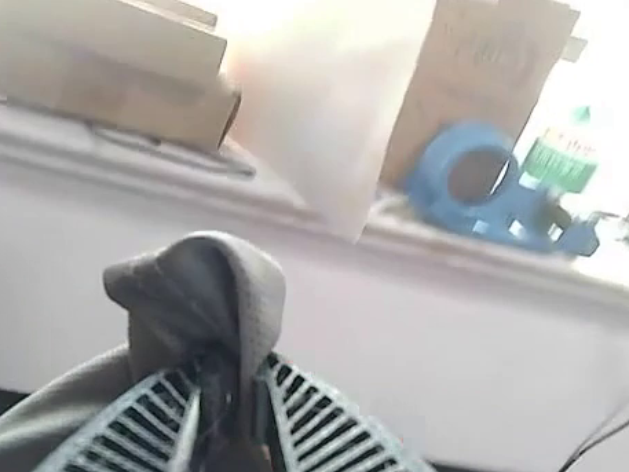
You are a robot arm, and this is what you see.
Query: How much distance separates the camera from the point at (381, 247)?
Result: Approx. 51.5 centimetres.
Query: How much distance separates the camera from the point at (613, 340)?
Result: Approx. 60.6 centimetres.
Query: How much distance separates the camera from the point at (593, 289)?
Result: Approx. 57.7 centimetres.
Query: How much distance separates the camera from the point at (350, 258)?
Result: Approx. 51.9 centimetres.
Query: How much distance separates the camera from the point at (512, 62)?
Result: Approx. 52.3 centimetres.
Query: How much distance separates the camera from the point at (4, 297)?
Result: Approx. 49.4 centimetres.
